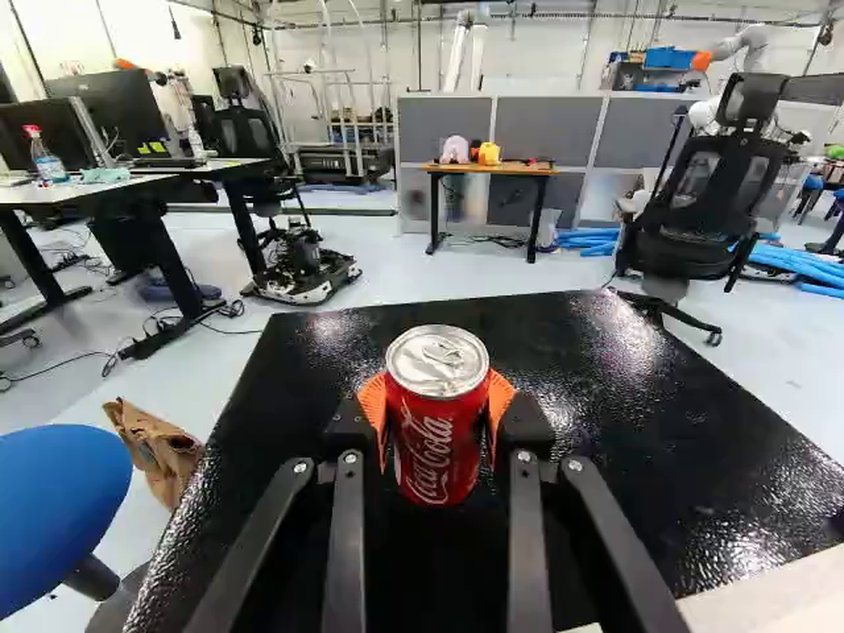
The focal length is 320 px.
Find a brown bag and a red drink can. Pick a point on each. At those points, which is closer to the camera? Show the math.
Brown bag: pixel (162, 451), depth ≈ 83.8 cm
Red drink can: pixel (438, 363), depth ≈ 16.0 cm
Compare the depths: 16.0 < 83.8
Closer to the camera: red drink can
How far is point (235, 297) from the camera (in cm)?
212.9
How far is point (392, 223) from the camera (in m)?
3.594
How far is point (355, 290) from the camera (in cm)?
221.6
